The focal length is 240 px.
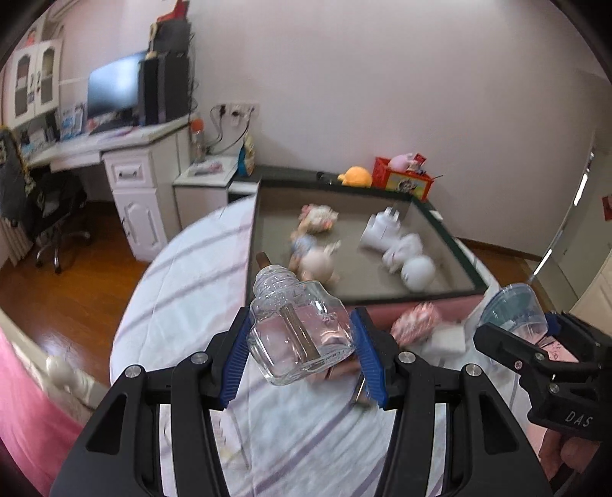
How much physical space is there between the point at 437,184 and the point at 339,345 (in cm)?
171.3

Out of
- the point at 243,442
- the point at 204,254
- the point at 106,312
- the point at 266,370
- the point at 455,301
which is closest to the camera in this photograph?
the point at 266,370

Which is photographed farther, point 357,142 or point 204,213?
point 357,142

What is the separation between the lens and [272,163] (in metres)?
1.368

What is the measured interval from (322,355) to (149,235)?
49.48 inches

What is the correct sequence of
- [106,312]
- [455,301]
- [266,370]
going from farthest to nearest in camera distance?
[106,312] → [455,301] → [266,370]

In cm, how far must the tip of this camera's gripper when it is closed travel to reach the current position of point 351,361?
8.0

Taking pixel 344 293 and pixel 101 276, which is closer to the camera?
pixel 344 293

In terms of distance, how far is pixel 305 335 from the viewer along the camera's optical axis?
0.338 feet

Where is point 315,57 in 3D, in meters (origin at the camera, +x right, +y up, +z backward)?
(0.084, 1.058, -0.954)

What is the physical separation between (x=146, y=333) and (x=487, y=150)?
6.629 feet

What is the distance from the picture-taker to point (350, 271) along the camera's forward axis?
0.967 feet

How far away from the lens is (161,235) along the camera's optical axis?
106.3 cm

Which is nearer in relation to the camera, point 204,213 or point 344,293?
point 344,293

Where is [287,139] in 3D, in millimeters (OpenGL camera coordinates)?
(-75, 660, -1277)

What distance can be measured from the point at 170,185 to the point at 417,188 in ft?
4.443

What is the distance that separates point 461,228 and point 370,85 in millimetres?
1359

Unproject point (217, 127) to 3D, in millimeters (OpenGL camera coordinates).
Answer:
(-488, 737, -1197)

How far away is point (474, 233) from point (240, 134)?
6.660 feet

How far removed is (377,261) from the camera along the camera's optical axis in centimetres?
31.5

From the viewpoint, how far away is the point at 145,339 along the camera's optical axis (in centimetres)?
18.3

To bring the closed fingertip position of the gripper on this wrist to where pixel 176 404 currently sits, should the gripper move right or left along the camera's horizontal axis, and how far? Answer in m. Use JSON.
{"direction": "left", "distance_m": 0.036}

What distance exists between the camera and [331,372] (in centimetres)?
17.0

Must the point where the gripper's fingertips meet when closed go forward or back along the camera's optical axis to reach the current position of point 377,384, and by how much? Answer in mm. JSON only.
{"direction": "back", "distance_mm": 60}

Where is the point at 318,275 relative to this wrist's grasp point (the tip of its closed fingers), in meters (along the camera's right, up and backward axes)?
(0.019, 0.010, -0.117)

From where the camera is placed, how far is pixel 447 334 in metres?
0.212

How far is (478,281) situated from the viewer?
23.6 cm
